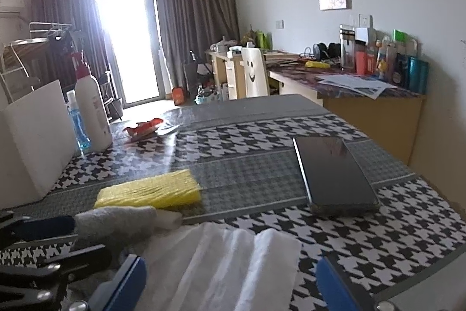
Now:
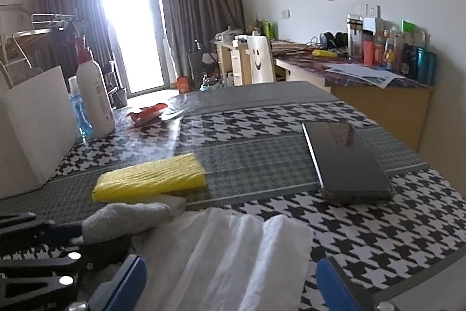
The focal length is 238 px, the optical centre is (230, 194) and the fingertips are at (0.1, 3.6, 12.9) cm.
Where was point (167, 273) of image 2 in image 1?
[165, 283]
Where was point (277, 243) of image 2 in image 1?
[267, 255]
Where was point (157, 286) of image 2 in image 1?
[156, 295]
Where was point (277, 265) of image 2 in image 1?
[268, 275]
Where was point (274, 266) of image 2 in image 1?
[264, 276]
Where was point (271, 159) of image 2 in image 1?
[263, 175]
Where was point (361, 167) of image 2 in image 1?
[349, 181]
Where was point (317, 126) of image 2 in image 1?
[307, 141]
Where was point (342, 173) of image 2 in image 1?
[330, 187]
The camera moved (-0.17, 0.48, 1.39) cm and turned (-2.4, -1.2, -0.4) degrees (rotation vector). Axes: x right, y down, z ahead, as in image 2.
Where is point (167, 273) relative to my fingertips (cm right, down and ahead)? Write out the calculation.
In image 1: (165, 283)
Lens distortion: small
Corrected for the turn = (165, 283) rotated by (2.4, 1.2, 0.4) degrees = (171, 271)
Parallax in x = 171 - 167 = 4 px, too small to triangulate
Depth ~ 16.3 cm
Right of the camera ~ -4.6 cm
Down from the camera ~ 5.8 cm
Offset = (right, down, depth) - fingertips = (-4.6, 5.8, 16.3) - (0.1, 3.6, 12.9) = (-4.7, 2.2, 3.4) cm
Would the fingertips close on that exact spot? no
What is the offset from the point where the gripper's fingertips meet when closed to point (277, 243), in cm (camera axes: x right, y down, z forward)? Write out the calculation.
In image 1: (267, 255)
Lens distortion: small
Corrected for the turn = (267, 255) rotated by (2.4, 1.2, 0.4) degrees = (271, 245)
Parallax in x = 271 - 277 = -6 px, too small to triangulate
Depth ~ 16.5 cm
Right of the camera = (x - centre x) * depth / focal length = (277 - 230) * 16.5 / 238 = 3.3 cm
Down from the camera = (y - centre y) * depth / focal length = (243 - 194) * 16.5 / 238 = 3.4 cm
Offset = (right, down, depth) - fingertips = (3.3, 3.4, 16.5) - (0.1, 3.6, 12.9) = (3.2, -0.2, 3.6) cm
Would the fingertips close on that exact spot? no
